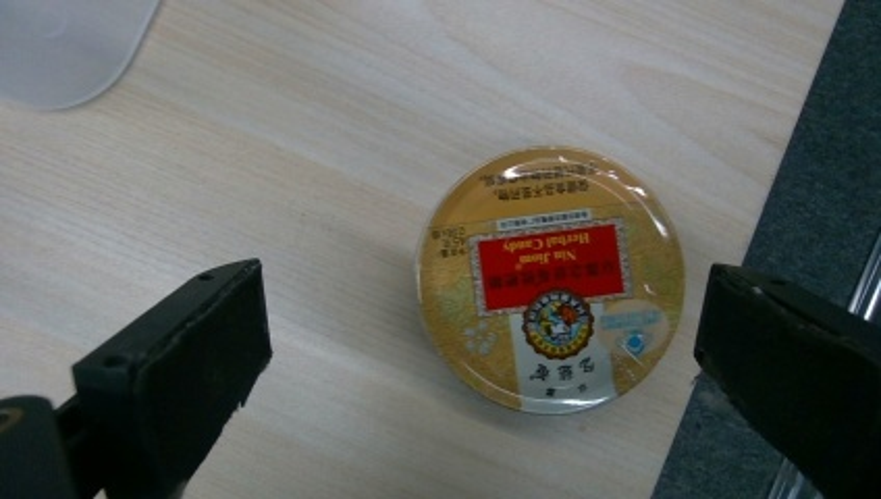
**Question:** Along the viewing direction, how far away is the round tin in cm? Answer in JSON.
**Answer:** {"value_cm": 11.6}

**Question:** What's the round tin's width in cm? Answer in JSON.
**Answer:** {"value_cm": 6.8}

